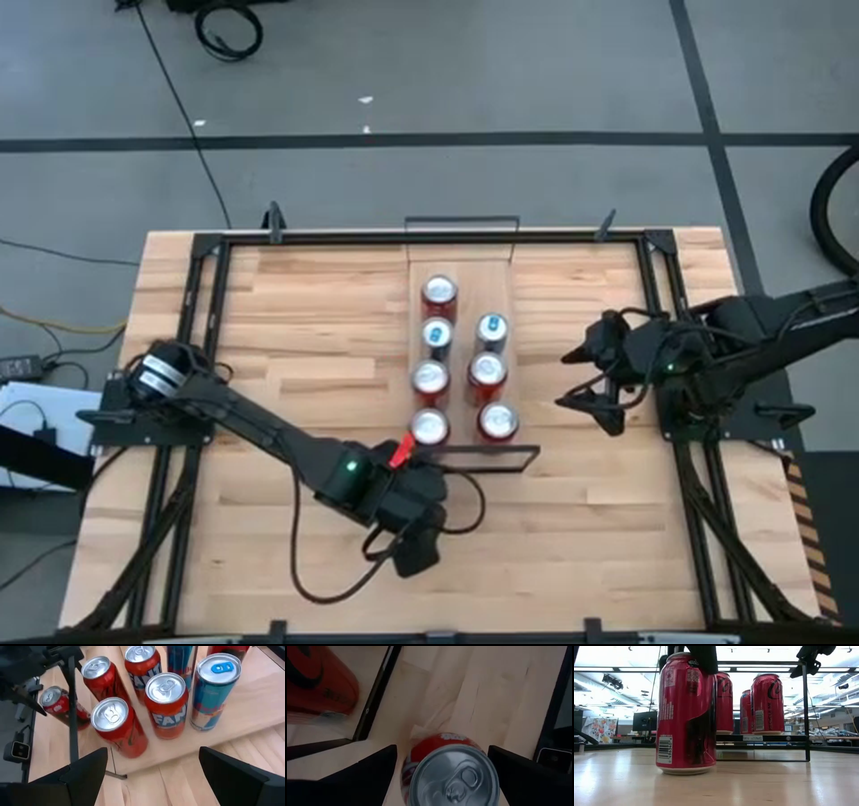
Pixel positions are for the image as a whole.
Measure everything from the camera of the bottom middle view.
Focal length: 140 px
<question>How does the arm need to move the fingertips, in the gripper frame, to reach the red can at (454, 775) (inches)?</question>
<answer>right by 0.2, down by 0.1, back by 0.9</answer>
